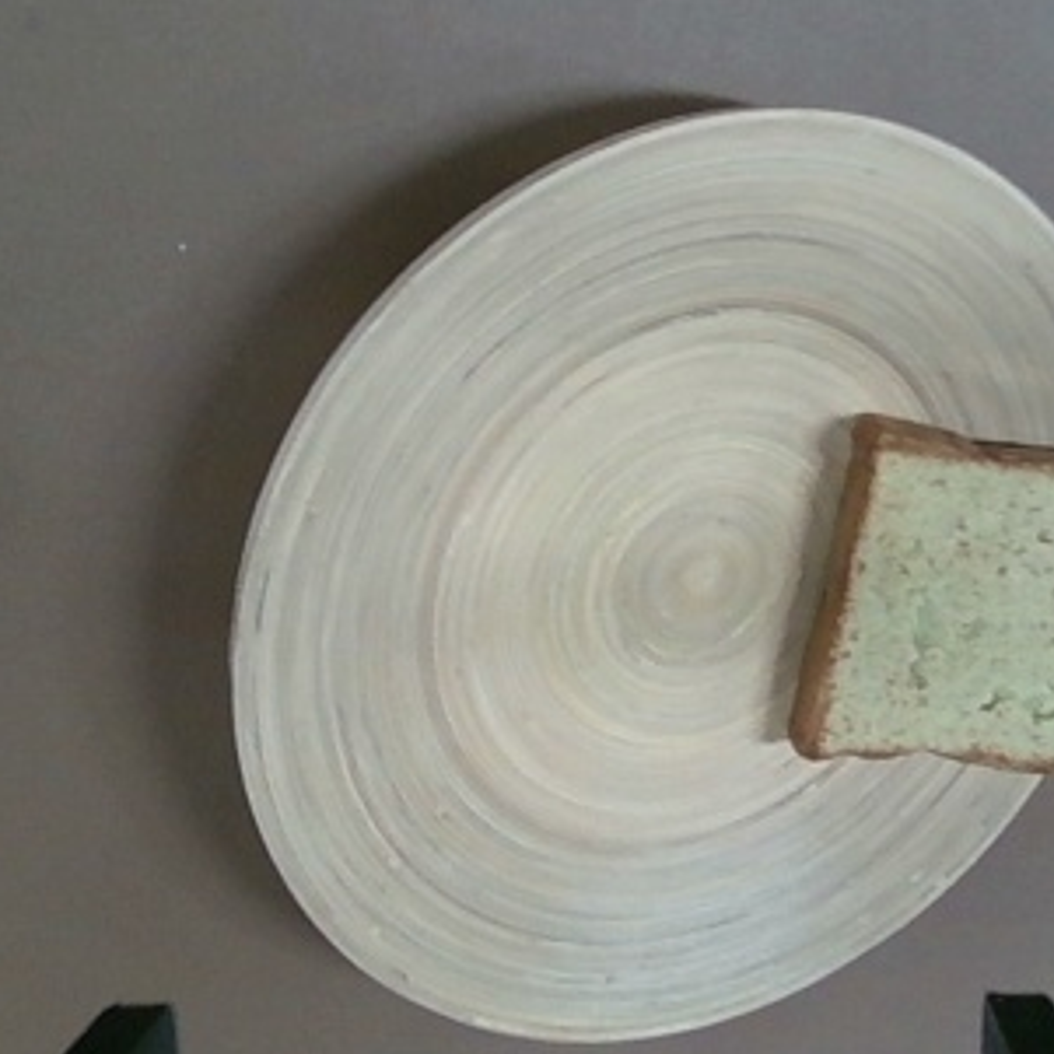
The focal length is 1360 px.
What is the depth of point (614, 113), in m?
0.373
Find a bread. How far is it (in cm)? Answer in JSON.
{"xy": [1031, 604], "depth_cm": 44.6}
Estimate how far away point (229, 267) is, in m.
0.343
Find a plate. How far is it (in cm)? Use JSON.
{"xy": [527, 604], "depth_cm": 40.5}
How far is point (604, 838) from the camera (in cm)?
44.6
